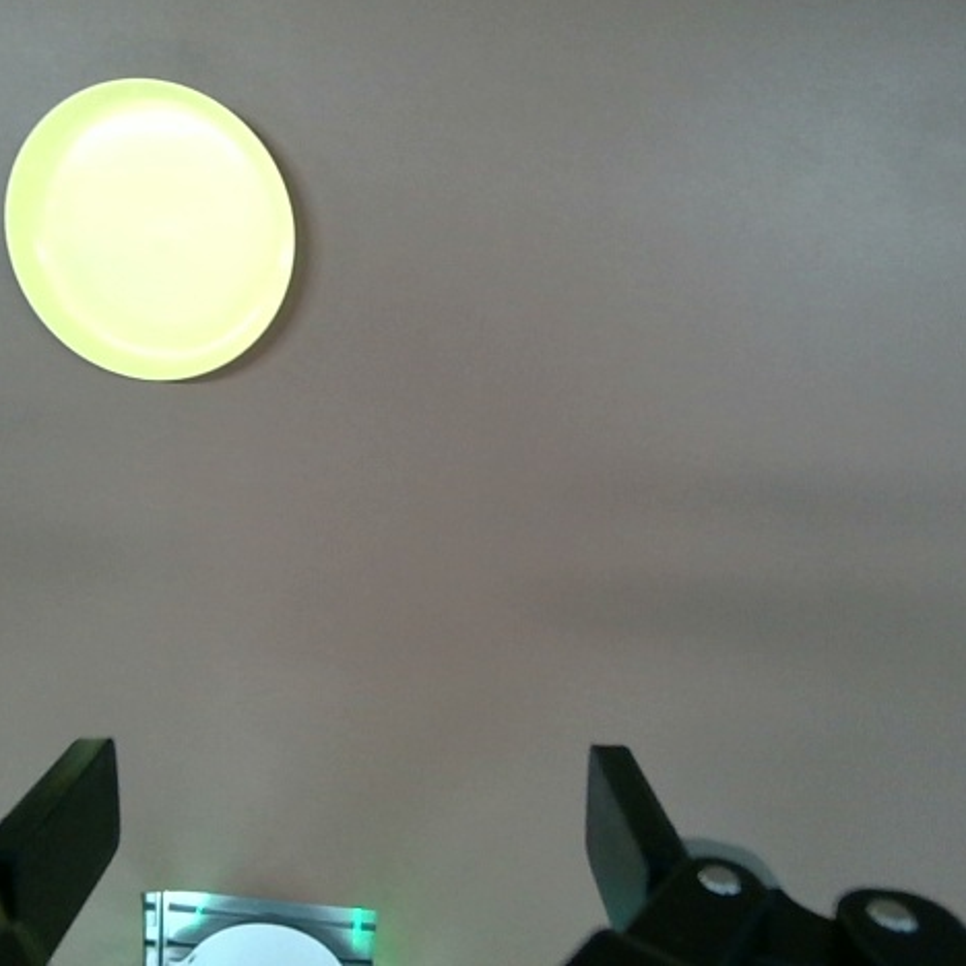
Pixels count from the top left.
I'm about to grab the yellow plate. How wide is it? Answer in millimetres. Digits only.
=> 185
